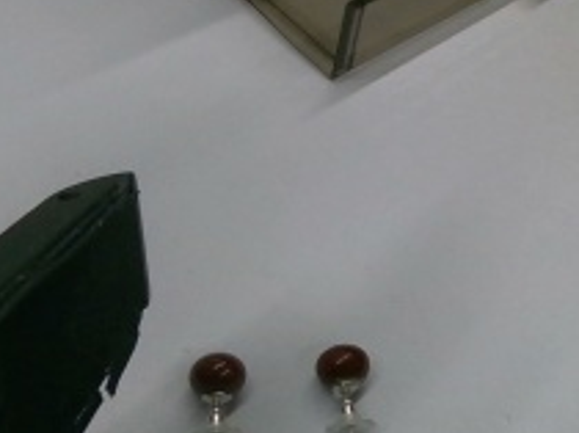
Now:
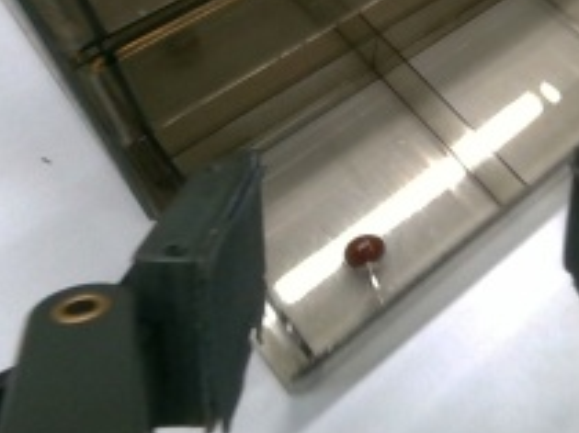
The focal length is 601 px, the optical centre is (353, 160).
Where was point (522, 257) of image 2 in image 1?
[493, 22]
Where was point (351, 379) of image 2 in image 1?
[376, 76]
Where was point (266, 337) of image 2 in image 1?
[308, 49]
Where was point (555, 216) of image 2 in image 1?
[513, 3]
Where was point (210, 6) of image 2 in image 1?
out of view
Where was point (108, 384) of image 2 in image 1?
on the gripper
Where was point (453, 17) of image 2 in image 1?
out of view
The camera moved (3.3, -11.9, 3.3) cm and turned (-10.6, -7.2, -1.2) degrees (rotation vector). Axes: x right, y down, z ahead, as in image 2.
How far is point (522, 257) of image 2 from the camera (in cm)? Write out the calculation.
Match in image 1: (493, 22)
Lens distortion: small
Corrected for the turn = (493, 22) rotated by (10.6, 7.2, 1.2) degrees = (592, -106)
Shift in y = -106 - 257 = -363 px
Pixels from centre = -106 - 160 = -266 px
Depth = (focal length * move down - pixels from centre * move ahead) / shift = (601 * (-11.9) - (-266) * 3.3) / (-363) = (-7151.9 - (-877.8)) / (-363) = -6274.1 / (-363) = 17.3 cm
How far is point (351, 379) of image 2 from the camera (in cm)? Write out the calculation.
Match in image 1: (376, 76)
Lens distortion: small
Corrected for the turn = (376, 76) rotated by (10.6, 7.2, 1.2) degrees = (458, -42)
Shift in y = -42 - 379 = -421 px
Pixels from centre = -42 - 160 = -202 px
Depth = (focal length * move down - pixels from centre * move ahead) / shift = (601 * (-11.9) - (-202) * 3.3) / (-421) = (-7151.9 - (-666.6)) / (-421) = -6485.3 / (-421) = 15.4 cm
